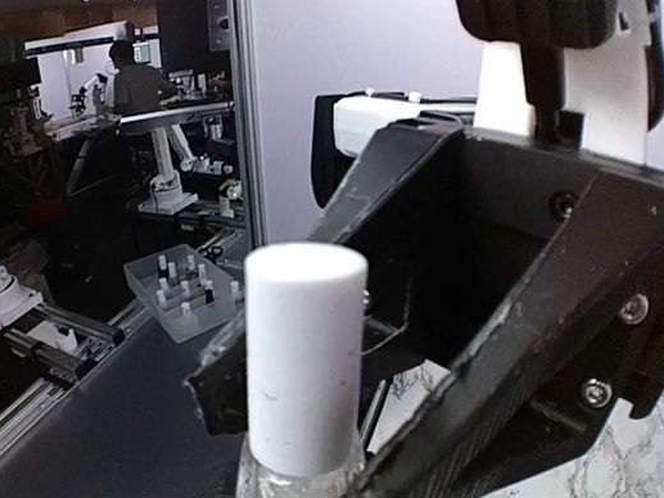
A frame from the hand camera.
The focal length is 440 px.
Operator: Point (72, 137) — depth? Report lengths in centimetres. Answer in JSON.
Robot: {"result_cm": 293.3}
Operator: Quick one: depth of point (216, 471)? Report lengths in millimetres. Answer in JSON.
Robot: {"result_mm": 545}
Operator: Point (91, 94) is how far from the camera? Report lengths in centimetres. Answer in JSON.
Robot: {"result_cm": 317.9}
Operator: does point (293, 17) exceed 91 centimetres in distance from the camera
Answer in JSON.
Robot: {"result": false}
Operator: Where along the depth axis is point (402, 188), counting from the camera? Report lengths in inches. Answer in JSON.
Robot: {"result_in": 3.8}
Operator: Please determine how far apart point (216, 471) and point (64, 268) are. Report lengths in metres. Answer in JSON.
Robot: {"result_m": 2.461}
